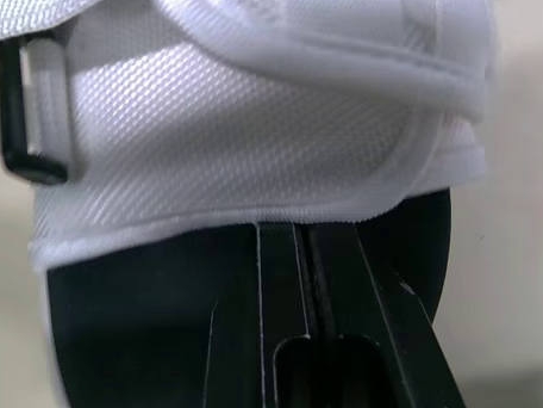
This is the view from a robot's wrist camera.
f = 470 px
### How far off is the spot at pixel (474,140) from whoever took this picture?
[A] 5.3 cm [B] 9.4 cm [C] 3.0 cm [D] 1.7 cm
[B] 9.4 cm

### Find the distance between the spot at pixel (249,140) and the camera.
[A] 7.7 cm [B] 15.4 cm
[A] 7.7 cm

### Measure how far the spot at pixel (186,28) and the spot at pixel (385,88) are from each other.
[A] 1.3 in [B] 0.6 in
[A] 1.3 in

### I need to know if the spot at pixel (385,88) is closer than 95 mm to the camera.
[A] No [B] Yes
[B] Yes

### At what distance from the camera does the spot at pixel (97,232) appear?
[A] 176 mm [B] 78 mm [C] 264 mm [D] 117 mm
[B] 78 mm

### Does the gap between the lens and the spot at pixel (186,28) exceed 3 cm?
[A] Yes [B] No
[A] Yes

